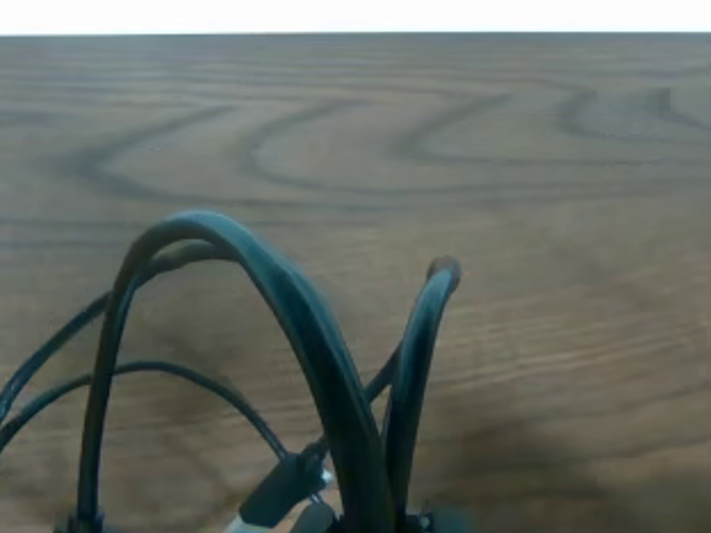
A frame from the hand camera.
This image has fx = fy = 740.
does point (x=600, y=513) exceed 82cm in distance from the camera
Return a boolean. False
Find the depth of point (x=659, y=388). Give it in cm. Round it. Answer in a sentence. The camera is 43cm from point (x=659, y=388).
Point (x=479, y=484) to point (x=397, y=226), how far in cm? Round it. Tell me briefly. Roughly 16cm.
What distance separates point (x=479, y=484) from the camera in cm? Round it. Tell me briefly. About 38cm from the camera.
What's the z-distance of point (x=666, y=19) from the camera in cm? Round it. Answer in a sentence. I'd estimate 61cm.
